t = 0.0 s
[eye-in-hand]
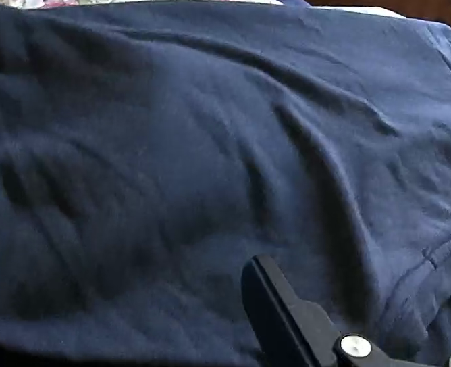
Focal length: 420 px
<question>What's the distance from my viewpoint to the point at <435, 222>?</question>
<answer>22.4 cm</answer>
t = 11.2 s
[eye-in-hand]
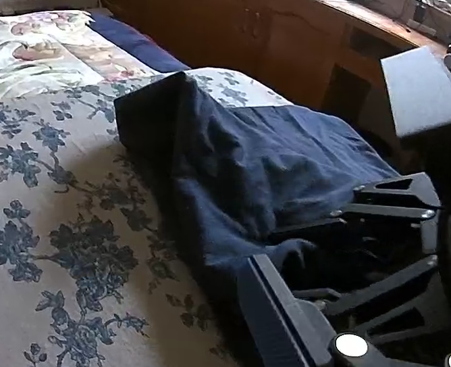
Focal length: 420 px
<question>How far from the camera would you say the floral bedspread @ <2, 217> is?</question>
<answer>24.5 cm</answer>
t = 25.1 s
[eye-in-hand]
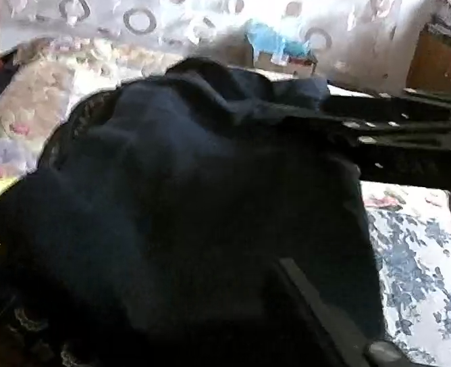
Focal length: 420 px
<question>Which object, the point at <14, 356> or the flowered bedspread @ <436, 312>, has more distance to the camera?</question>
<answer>the flowered bedspread @ <436, 312></answer>
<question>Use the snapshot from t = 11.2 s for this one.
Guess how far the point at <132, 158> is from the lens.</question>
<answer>33.4 cm</answer>
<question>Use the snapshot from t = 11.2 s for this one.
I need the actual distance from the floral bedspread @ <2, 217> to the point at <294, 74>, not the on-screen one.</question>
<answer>141.2 cm</answer>
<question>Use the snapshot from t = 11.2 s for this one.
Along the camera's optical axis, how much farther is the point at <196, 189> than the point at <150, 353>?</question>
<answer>6.2 cm</answer>
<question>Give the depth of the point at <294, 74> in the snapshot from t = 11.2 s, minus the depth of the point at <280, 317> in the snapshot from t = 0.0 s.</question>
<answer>143.8 cm</answer>
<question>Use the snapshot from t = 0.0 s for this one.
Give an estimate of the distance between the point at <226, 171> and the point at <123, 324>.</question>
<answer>9.1 cm</answer>
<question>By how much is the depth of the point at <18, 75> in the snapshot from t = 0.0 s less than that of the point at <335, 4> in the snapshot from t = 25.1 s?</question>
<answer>170.1 cm</answer>
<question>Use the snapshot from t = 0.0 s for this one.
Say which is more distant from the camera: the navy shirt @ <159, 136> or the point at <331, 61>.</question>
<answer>the point at <331, 61></answer>
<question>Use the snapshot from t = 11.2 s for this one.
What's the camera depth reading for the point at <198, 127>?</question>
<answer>28.7 cm</answer>
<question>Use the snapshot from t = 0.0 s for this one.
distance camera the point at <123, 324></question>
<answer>13.6 cm</answer>
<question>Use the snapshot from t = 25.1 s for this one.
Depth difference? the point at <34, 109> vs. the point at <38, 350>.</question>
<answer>63.1 cm</answer>
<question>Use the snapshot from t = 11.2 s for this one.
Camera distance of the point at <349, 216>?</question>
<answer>21.1 cm</answer>
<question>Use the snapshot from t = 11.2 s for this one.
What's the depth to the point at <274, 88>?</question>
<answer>159.9 cm</answer>
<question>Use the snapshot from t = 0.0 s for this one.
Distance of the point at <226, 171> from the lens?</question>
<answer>20.0 cm</answer>
